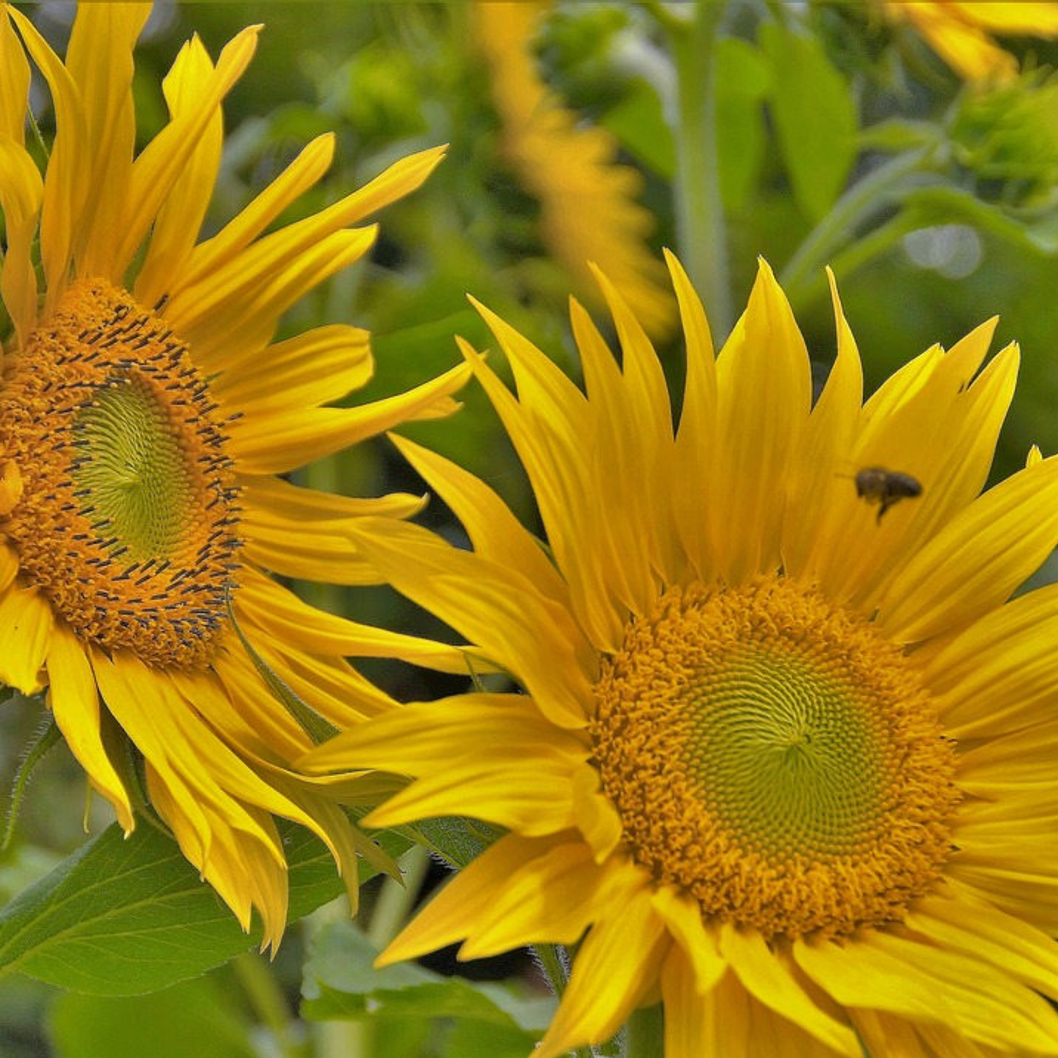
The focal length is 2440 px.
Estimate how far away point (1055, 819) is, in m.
0.46
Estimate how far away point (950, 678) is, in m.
0.48
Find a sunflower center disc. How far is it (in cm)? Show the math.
Position in the image: (123, 480)
Endpoints: (73, 288), (167, 665)
Apparent size = √((167 - 73)² + (665 - 288)²) = 389 px
Actual size ≈ 7.7 cm
Depth = focal length · actual size / apparent size = 2440 · 7.7 / 389 = 48.3 cm
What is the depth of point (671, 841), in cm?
44.7
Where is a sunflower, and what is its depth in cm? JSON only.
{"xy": [819, 742], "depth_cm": 47.5}
